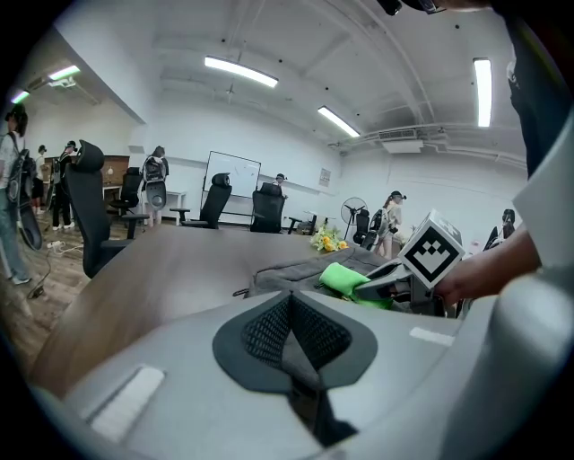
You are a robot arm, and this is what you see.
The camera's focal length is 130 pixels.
The surface at column 364, row 225 has a depth from the camera of 3.00 metres.
The direct distance between the surface at column 334, row 119 and the surface at column 173, row 205 works out to 3.80 metres.
The camera sees the surface at column 334, row 119 at a depth of 2.20 metres.
The camera is separated from the surface at column 234, row 115 by 2.52 metres.
In the real scene, the surface at column 404, row 214 and the surface at column 287, row 163 are separated by 3.33 metres, point to point.
Looking through the camera, the surface at column 309, row 119 is about 2.99 metres away.
The distance separating the surface at column 234, row 115 and the surface at column 309, row 119 is roughly 1.89 metres.
